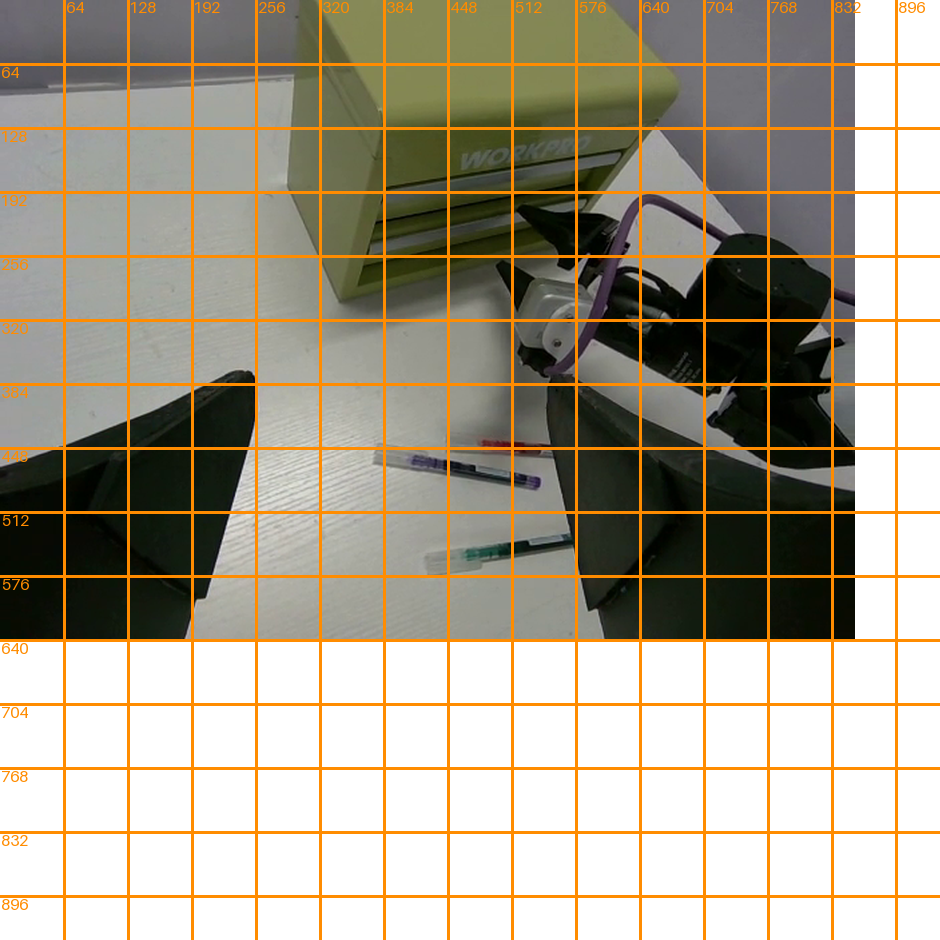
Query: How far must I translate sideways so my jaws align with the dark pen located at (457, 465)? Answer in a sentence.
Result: Measured sideways from the fingers, the position of the dark pen located at (457, 465) is 3.7 centimetres right.
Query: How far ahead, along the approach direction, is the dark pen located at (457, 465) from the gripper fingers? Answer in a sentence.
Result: The axial distance from the jaws to the dark pen located at (457, 465) is 10.1 centimetres.
